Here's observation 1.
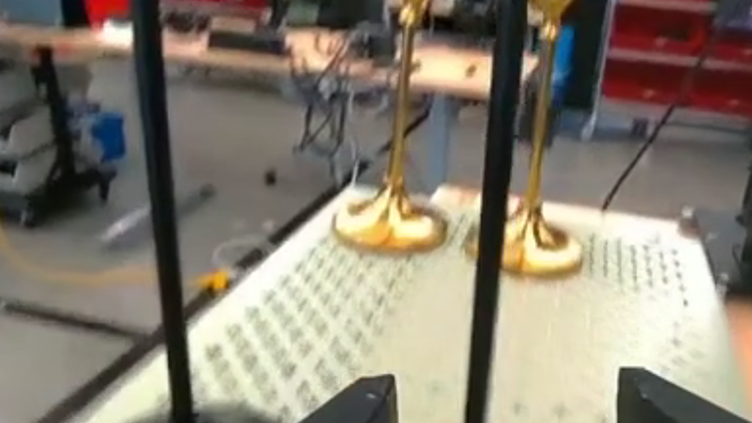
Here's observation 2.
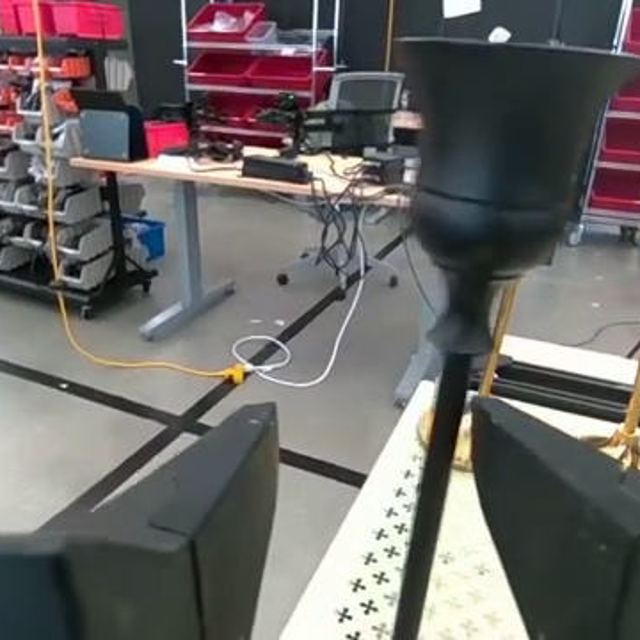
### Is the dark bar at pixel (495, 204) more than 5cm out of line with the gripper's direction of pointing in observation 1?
no

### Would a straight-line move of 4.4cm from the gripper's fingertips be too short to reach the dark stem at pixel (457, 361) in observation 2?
no

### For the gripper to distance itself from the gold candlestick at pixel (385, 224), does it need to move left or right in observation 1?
right

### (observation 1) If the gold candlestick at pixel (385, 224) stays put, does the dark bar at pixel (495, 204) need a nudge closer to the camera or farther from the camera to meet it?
farther

